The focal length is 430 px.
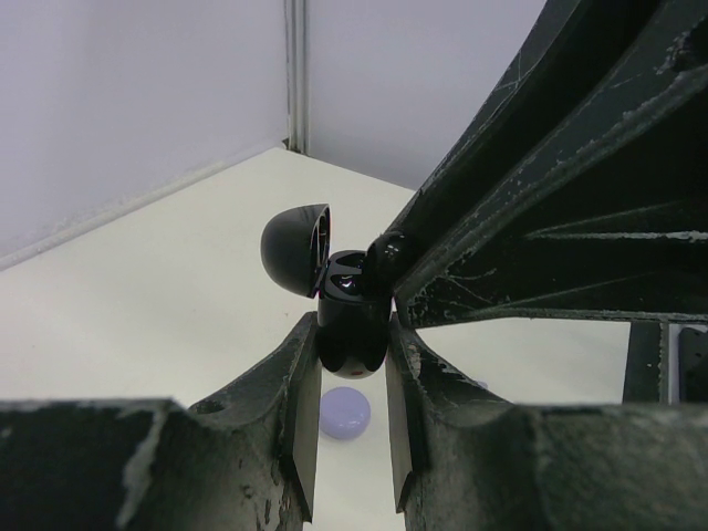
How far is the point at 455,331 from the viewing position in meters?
0.51

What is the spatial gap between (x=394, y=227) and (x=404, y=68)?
2.389ft

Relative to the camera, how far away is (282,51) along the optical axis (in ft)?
2.74

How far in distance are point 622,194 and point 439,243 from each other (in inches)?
1.56

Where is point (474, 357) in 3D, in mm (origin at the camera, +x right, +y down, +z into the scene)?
(125, 103, 475)

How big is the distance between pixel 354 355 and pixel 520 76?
0.08 metres

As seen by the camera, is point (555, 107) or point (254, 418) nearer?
point (254, 418)

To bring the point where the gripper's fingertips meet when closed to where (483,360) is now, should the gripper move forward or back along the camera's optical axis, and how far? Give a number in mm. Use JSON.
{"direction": "forward", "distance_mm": 323}

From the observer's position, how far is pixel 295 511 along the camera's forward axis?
0.08 metres

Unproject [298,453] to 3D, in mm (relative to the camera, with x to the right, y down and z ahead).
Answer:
(-12, 36, 81)

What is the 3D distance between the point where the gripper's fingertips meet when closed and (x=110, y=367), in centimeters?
38.2

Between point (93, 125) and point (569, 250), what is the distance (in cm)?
65.3

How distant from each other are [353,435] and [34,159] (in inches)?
19.99

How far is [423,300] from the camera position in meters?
0.10

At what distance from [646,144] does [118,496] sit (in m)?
0.10

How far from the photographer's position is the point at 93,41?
53.8 centimetres

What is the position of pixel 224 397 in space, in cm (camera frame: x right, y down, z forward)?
(-2.5, 2.5, 8.0)

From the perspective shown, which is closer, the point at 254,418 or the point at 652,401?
the point at 254,418

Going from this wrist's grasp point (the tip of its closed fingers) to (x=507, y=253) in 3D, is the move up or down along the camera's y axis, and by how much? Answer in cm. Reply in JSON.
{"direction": "up", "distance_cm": 2.2}

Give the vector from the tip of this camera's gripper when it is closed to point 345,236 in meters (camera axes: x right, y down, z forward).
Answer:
(-0.020, -0.062, 0.502)

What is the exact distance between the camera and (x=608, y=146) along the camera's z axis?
0.08 meters

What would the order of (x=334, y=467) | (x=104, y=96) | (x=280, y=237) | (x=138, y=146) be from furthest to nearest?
(x=138, y=146), (x=104, y=96), (x=334, y=467), (x=280, y=237)

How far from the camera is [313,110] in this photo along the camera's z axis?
0.90 m

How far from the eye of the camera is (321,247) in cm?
12.9

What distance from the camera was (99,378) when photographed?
0.42 metres

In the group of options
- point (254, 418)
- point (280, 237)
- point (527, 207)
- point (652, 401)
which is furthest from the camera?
point (652, 401)

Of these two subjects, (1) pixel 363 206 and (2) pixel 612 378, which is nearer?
(2) pixel 612 378
